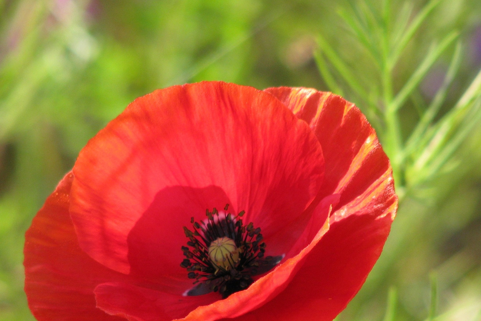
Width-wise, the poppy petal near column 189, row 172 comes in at 0.05 m.
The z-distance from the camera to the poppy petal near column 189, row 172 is 0.21 m.
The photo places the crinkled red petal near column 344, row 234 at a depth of 0.18 m.
